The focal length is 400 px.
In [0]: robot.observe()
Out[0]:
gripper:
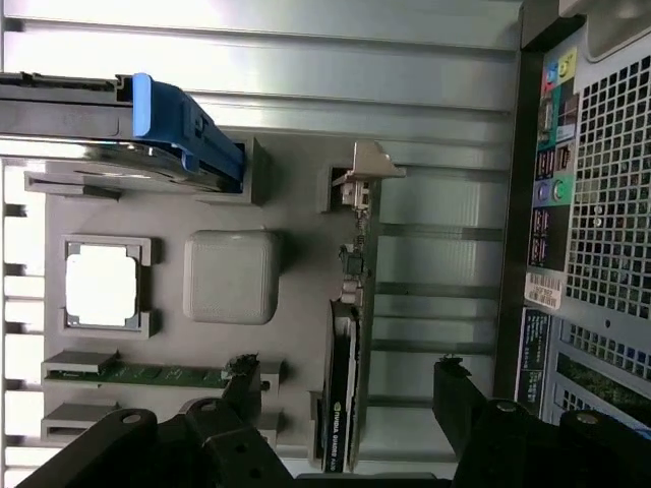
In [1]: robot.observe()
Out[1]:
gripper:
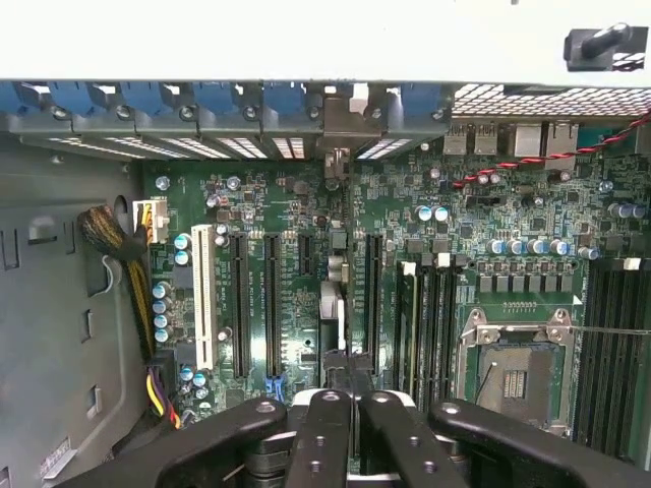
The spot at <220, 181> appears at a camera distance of 239 mm.
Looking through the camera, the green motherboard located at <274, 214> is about 242 mm away.
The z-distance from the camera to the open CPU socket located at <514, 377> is 260 mm.
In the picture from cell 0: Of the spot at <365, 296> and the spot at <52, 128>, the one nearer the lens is the spot at <52, 128>.
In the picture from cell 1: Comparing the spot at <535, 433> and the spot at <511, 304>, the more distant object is the spot at <511, 304>.
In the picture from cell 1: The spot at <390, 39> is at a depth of 88 mm.
